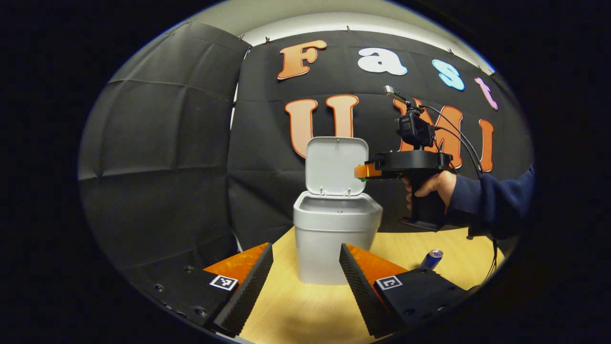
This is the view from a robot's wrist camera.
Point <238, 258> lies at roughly 4 inches from the camera.
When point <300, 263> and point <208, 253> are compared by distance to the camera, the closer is point <300, 263>.
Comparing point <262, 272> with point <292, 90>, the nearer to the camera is point <262, 272>.
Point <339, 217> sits 14 inches from the camera.
